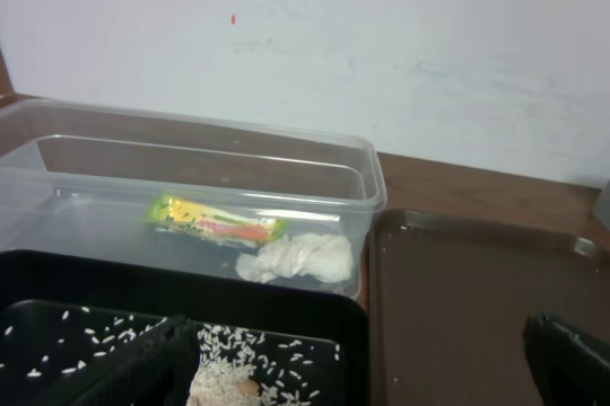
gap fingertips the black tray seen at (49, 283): 28.7 cm.
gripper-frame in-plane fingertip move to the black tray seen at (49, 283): Left by 22.9 cm, then down by 9.8 cm.
